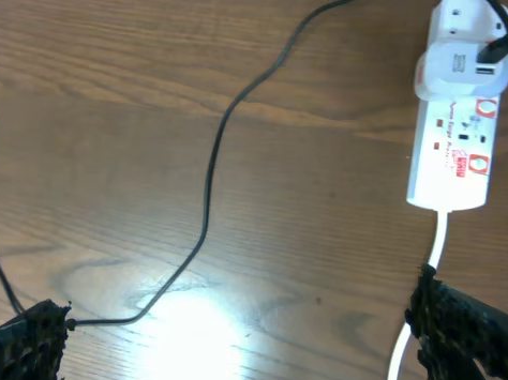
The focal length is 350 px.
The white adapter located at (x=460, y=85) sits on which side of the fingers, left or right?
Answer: right
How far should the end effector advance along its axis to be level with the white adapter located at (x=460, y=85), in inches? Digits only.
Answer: 9.5
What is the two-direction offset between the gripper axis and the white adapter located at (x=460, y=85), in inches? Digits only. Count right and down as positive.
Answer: [8.0, -1.2]
